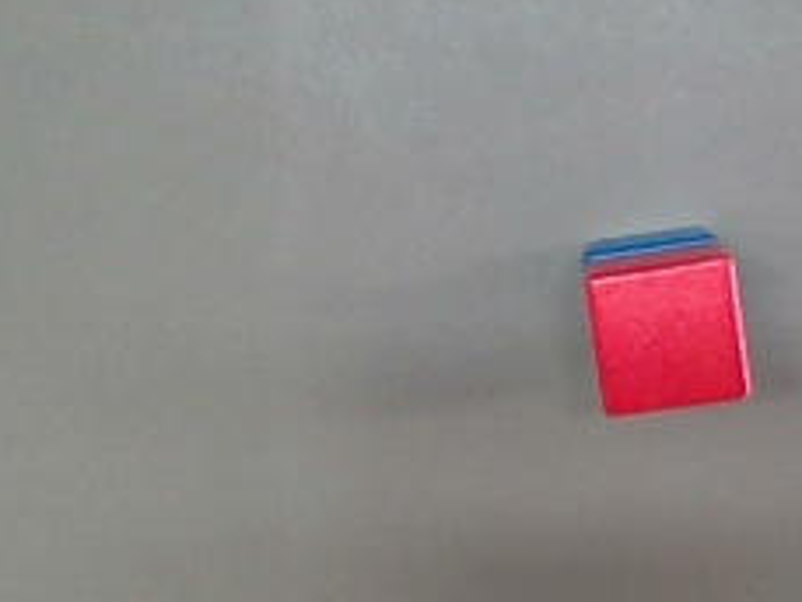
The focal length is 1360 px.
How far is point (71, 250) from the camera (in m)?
0.550
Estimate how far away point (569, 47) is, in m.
0.535
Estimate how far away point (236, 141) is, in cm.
54.3
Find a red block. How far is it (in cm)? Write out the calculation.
Location: (667, 313)
Edge pixels: (658, 258), (678, 407)
Span in the image = sqrt((678 - 658)^2 + (407 - 258)^2) = 150 px
Real span ≈ 5.1 cm
Depth = focal length * real span / span in the image = 1360 * 5.1 / 150 = 46.2 cm
